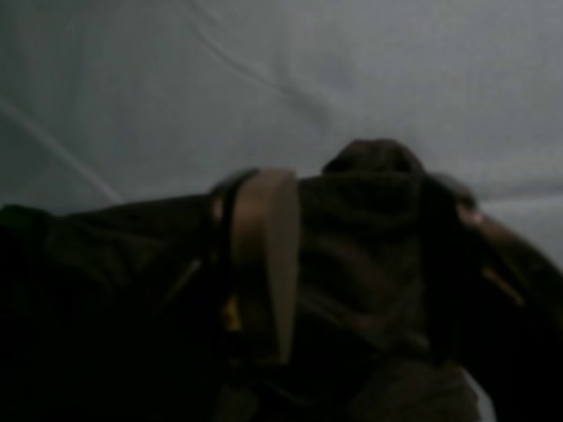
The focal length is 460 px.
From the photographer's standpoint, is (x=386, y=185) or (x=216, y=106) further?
(x=216, y=106)

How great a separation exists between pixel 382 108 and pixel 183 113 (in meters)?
0.141

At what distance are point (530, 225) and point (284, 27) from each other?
226 mm

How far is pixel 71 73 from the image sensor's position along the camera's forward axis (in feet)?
1.227

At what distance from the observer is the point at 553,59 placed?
292mm

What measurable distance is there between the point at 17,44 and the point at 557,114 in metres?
0.405

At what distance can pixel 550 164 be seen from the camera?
0.878 feet

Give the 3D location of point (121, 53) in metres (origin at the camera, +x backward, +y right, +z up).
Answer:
(-0.371, -0.118, 0.118)

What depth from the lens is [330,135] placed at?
1.017 ft

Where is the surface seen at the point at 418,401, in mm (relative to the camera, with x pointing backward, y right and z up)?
(-197, 62, -86)

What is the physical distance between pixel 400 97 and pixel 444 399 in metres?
0.199

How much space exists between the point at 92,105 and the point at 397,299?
0.871 feet

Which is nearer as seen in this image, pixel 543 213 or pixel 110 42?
pixel 543 213

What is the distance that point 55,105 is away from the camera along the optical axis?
14.41 inches

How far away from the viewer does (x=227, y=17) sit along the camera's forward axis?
1.190ft

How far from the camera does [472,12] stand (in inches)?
12.53

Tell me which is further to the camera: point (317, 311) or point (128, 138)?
point (128, 138)

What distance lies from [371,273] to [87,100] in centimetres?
25.5

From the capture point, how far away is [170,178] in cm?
32.4

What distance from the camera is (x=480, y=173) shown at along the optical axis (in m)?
0.276

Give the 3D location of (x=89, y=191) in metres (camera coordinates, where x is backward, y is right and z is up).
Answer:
(-0.334, -0.127, 0.013)
